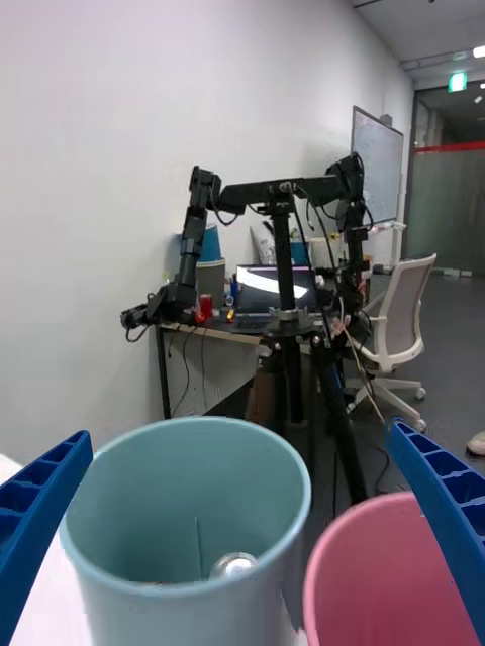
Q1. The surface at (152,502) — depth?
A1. 0.34 m

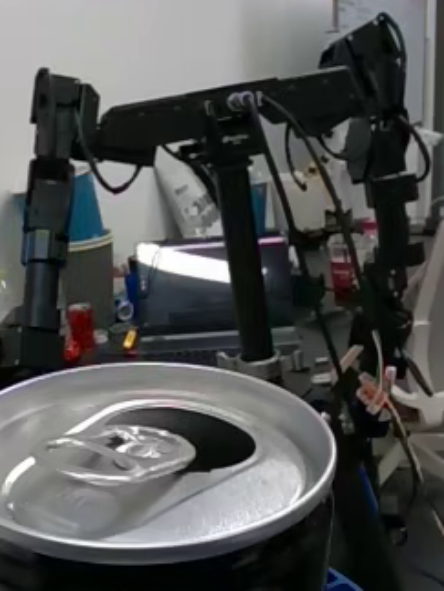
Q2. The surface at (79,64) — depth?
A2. 2.05 m

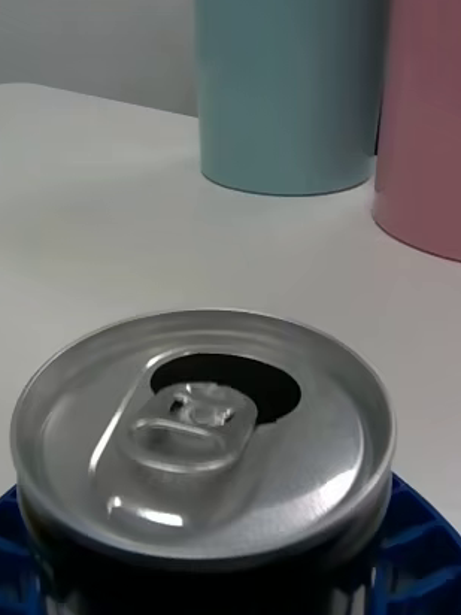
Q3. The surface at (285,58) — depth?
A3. 0.40 m

